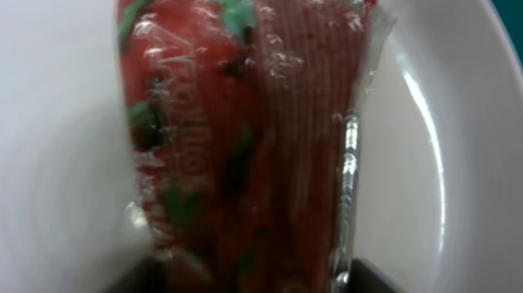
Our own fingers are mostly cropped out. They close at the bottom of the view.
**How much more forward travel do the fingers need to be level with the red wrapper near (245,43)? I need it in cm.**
0.7 centimeters

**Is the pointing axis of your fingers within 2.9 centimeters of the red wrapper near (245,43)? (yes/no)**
no

